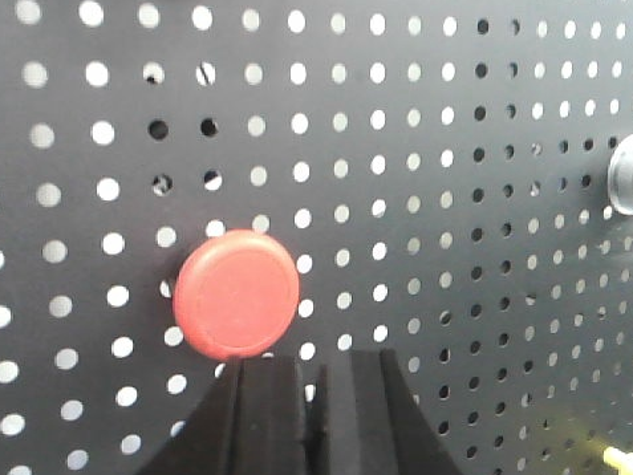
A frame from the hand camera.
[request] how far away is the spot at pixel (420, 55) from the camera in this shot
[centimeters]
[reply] 22.8
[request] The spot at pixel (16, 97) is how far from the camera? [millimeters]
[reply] 167
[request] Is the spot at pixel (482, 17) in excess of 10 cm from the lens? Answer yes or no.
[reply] yes
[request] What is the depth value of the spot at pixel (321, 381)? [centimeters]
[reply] 10.4
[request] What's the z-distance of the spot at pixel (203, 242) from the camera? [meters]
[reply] 0.199
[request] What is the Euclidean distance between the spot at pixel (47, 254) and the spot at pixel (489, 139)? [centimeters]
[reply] 16.2
